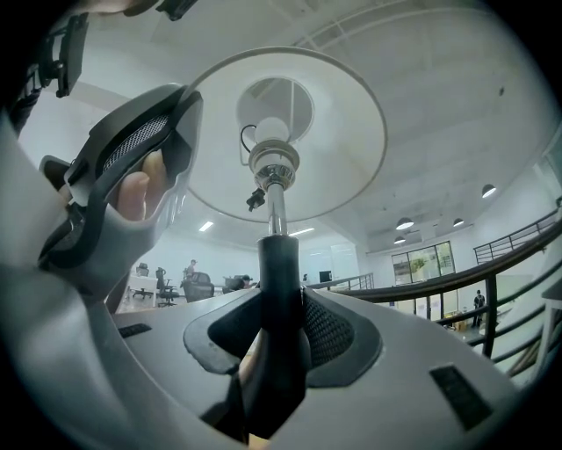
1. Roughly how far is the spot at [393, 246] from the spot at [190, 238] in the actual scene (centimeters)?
999cm
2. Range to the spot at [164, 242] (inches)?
181in
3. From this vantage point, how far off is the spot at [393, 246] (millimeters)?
5647mm
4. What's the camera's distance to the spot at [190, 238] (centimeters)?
539cm
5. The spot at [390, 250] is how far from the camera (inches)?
229in
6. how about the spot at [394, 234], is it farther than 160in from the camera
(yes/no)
yes
